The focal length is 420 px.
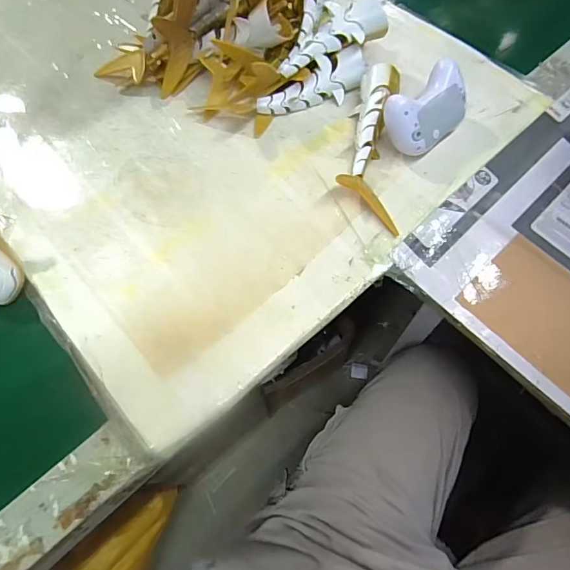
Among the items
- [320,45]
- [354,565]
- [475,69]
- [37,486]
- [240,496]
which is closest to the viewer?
[37,486]

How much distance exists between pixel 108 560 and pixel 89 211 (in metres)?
0.678

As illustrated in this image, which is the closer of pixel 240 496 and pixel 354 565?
pixel 354 565

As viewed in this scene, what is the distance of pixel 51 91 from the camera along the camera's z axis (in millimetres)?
546

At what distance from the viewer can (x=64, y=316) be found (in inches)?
15.91

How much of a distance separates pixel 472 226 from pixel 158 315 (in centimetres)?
33.7

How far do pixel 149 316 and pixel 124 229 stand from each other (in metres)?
0.109

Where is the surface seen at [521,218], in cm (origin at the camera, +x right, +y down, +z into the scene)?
(26.2, -7.3, 44.9)

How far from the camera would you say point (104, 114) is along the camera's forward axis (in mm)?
530

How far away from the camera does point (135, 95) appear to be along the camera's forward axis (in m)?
0.543

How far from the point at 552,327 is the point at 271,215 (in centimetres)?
30.2

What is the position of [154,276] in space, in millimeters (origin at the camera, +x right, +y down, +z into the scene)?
(-130, -9, 422)

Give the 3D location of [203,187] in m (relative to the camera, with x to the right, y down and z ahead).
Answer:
(-0.092, -0.110, 0.474)

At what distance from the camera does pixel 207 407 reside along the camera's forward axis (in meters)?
0.363

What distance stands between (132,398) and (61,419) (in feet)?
0.489

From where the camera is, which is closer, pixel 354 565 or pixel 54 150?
pixel 354 565

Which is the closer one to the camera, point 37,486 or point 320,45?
point 37,486

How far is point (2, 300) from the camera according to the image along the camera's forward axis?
0.418m

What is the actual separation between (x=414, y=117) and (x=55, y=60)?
1.570 ft

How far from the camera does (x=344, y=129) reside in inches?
19.75

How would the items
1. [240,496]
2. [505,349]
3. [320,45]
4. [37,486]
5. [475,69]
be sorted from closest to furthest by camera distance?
1. [37,486]
2. [505,349]
3. [320,45]
4. [475,69]
5. [240,496]

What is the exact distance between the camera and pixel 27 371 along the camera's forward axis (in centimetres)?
46.3

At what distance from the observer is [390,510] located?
0.456m
